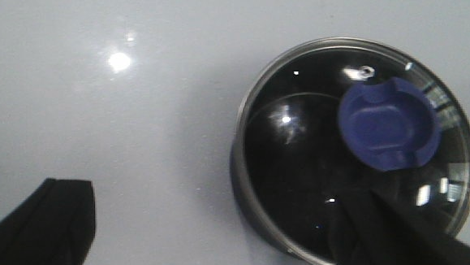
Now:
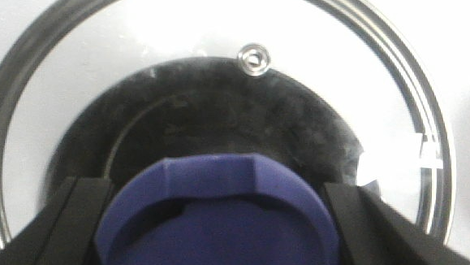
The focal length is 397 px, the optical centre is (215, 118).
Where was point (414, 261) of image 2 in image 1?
on the gripper
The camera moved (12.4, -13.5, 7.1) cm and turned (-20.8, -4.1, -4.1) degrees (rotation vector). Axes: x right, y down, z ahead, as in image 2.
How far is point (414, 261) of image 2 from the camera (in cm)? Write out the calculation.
In image 1: it moves with the camera, so can't triangulate
Depth: about 7.7 cm
